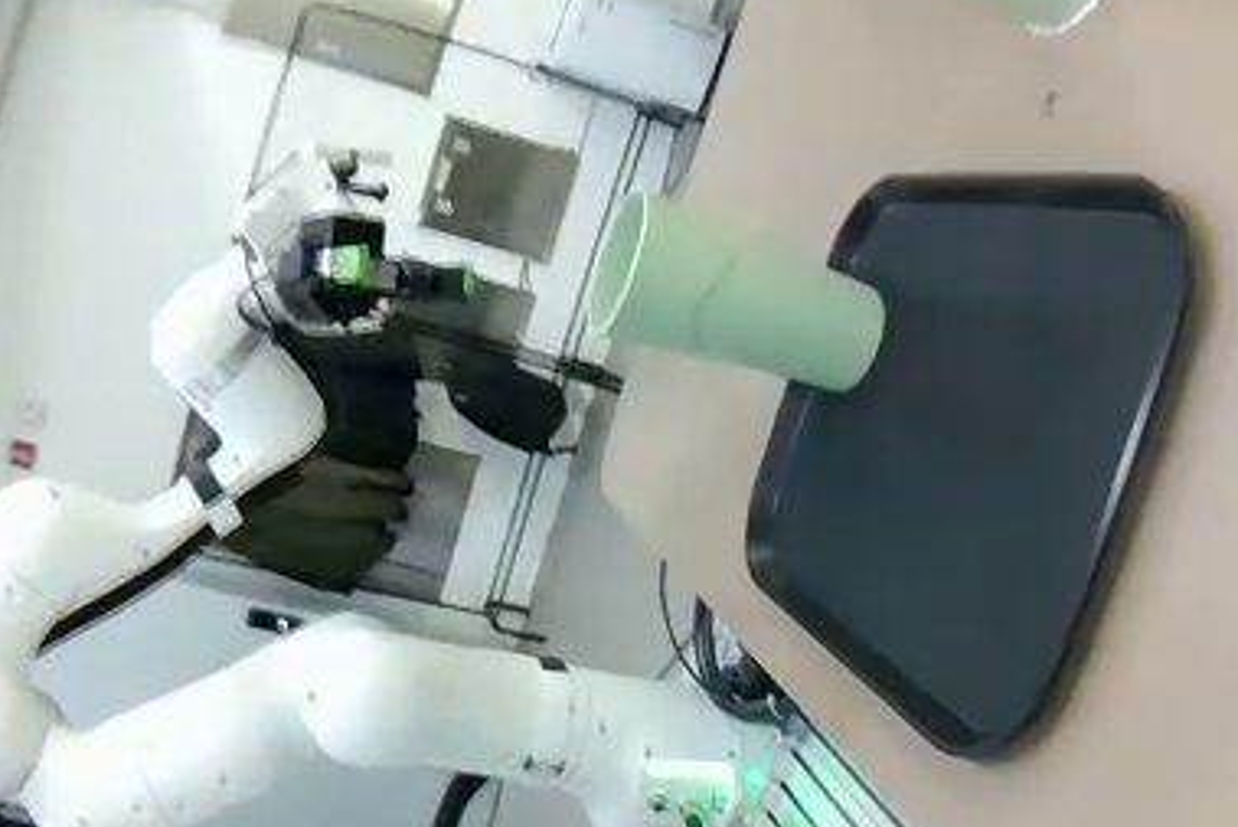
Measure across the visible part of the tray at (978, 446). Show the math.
Actual size ~ 26.3 cm
Edges: (878, 691), (1053, 177)
Size in the image = sqrt((1053 - 878)**2 + (691 - 177)**2) = 543 px
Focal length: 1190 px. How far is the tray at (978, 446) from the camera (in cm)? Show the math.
Distance from the camera = focal length * actual size / size in the image = 1190 * 26.3 / 543 = 57.6 cm
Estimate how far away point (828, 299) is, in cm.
65.3
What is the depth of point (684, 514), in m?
0.92
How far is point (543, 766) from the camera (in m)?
0.99
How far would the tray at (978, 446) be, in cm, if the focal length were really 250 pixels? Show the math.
Distance from the camera = focal length * actual size / size in the image = 250 * 26.3 / 543 = 12.1 cm
